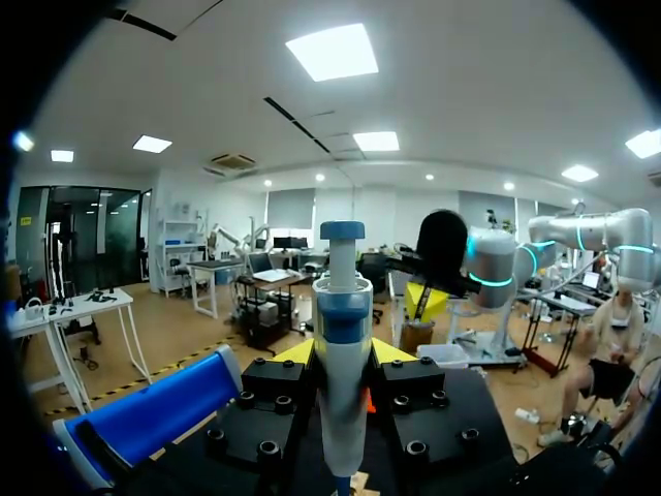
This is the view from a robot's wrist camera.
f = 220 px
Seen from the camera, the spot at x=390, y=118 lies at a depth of 7.0 ft.
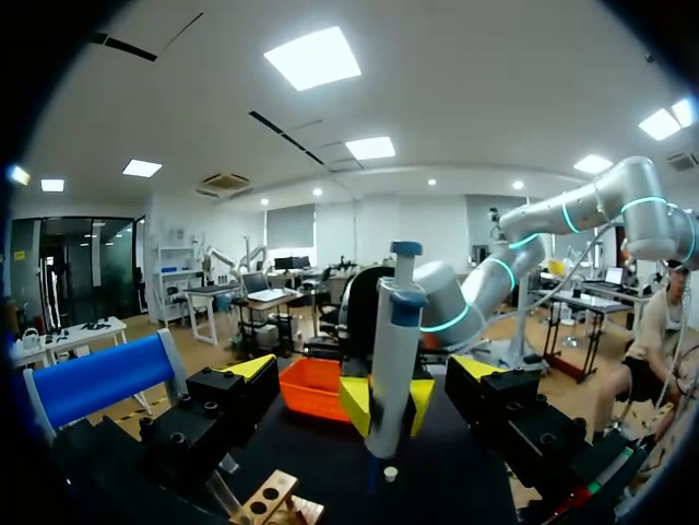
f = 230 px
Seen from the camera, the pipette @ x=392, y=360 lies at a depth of 0.4 ft.
